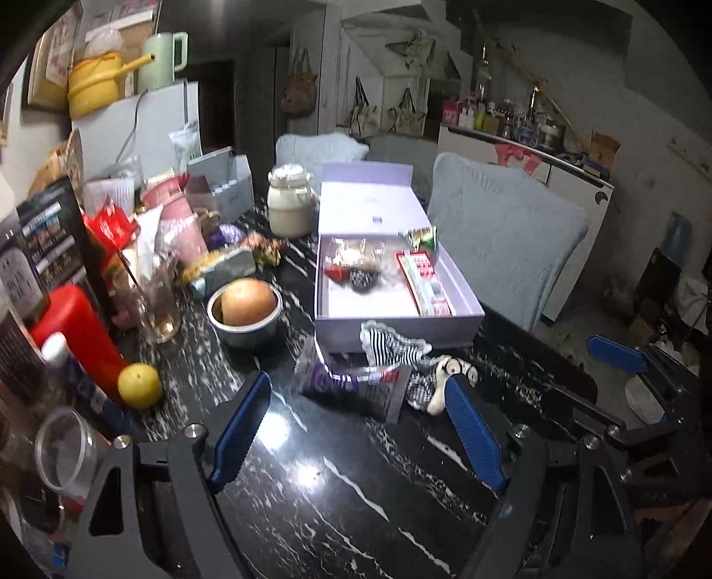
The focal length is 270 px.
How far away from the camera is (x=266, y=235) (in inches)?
23.28

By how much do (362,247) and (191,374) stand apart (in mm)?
322

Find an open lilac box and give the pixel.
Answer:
(459, 292)

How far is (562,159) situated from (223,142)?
377.5 cm

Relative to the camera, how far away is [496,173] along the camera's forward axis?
608 millimetres

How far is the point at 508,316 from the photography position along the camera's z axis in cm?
60.4

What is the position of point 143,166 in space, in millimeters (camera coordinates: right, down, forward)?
(-747, -475, 658)

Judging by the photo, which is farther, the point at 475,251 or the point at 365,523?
the point at 475,251

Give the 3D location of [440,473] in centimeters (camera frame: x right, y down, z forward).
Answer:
(8.5, 17.2, 22.5)

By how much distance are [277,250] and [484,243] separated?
1.629ft

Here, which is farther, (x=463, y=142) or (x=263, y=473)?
(x=463, y=142)

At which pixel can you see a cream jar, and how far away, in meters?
[290, 207], 0.520 meters

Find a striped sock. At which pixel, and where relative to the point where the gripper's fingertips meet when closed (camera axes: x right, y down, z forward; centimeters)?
(392, 345), offset (4.0, 1.3, 15.8)

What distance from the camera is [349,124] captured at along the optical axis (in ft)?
5.953

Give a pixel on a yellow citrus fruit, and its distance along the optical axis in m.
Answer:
(139, 385), 0.222 m

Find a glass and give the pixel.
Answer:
(151, 290)

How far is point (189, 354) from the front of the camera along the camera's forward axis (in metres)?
0.318

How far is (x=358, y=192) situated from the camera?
1.939 ft

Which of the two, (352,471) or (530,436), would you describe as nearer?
(530,436)

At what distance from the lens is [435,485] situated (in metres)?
0.215

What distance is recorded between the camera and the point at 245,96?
2588 mm

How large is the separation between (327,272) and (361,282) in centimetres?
6.8

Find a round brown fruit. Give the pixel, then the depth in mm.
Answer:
(247, 307), 301 mm
